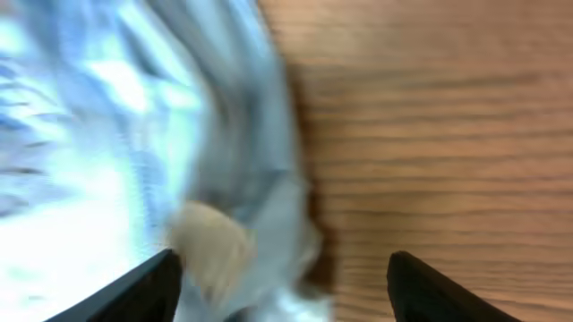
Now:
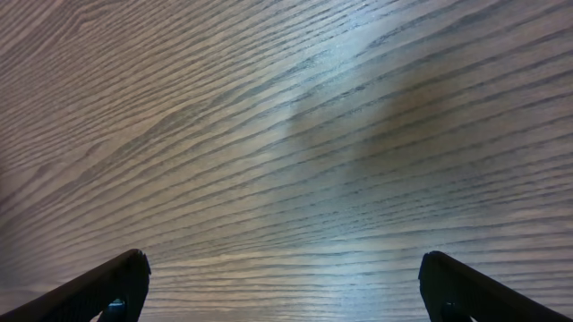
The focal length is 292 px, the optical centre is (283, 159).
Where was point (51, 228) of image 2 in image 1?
out of view
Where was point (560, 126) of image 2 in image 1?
out of view
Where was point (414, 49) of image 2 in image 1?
out of view
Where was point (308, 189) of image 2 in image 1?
[437, 226]
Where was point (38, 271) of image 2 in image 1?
out of view
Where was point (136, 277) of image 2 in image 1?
on the gripper
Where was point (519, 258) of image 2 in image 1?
out of view
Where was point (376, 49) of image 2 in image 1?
out of view
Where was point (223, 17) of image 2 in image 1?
out of view
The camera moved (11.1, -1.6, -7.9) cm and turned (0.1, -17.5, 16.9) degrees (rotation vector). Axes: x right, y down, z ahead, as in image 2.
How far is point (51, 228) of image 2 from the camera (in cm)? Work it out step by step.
In image 1: out of view, so can't triangulate
Depth ≈ 29.5 cm
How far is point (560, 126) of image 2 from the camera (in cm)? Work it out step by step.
In image 1: out of view, so can't triangulate
Depth ≈ 14.6 cm
